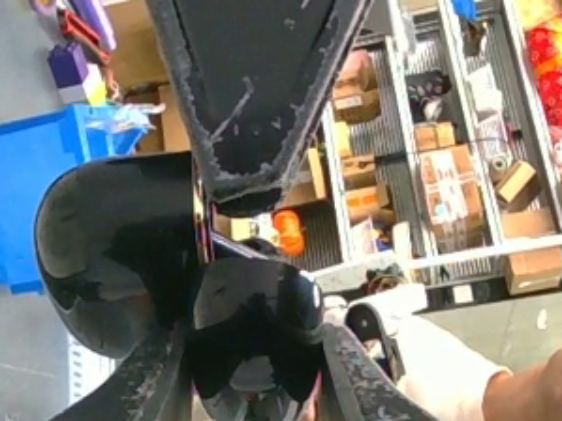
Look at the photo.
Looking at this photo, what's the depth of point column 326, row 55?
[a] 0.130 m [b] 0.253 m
[a] 0.130 m
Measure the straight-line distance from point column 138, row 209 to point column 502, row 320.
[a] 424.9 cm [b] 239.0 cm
[a] 424.9 cm
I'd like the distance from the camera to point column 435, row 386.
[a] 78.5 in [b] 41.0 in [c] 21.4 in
[b] 41.0 in
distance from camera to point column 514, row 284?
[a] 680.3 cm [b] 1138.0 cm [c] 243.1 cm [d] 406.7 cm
[d] 406.7 cm
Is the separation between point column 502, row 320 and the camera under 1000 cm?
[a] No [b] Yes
[b] Yes
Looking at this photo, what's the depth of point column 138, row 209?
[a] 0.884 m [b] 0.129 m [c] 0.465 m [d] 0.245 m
[b] 0.129 m
